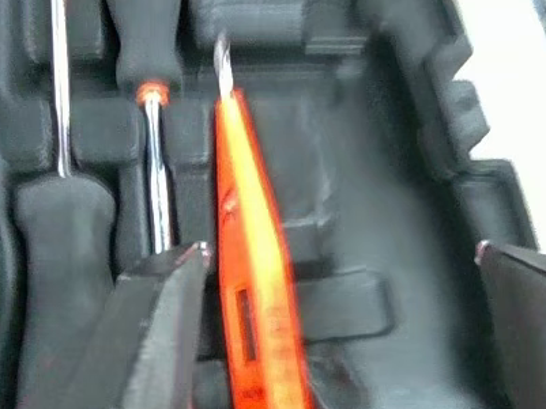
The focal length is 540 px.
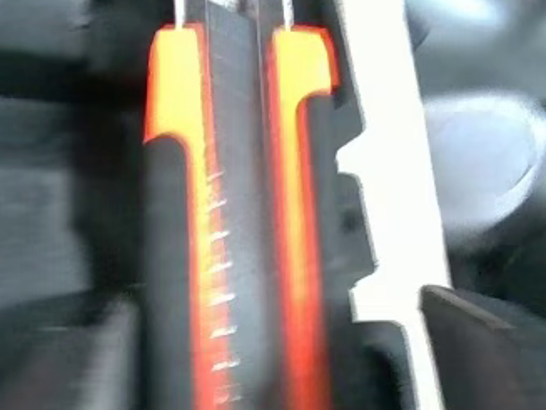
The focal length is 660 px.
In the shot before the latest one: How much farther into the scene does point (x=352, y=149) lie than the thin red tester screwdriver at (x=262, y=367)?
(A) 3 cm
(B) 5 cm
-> B
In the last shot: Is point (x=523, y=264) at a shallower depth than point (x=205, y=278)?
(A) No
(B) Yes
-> A
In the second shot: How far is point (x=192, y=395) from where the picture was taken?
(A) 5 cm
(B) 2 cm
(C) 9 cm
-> C
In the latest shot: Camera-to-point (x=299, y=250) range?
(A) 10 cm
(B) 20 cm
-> A
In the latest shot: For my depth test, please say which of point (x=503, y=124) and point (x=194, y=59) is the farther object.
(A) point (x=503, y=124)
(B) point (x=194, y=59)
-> A
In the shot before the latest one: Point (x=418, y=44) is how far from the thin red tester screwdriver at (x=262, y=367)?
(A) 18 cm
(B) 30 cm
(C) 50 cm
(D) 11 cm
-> D
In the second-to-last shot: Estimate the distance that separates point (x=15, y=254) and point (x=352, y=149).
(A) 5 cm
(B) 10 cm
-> B
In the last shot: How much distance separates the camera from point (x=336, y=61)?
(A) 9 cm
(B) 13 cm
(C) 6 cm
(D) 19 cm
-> B
